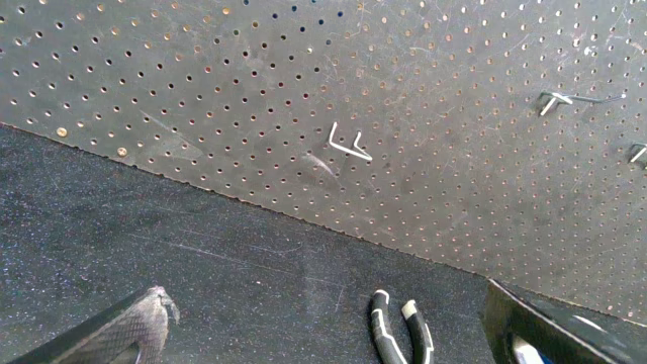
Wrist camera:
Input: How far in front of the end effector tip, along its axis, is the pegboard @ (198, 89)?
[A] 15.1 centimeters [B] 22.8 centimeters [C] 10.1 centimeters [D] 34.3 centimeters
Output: B
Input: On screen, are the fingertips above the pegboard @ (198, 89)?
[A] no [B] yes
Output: A
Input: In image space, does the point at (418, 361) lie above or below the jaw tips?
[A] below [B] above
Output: A
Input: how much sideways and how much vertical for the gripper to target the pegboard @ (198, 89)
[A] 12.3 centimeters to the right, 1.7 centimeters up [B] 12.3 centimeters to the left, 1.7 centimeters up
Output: B
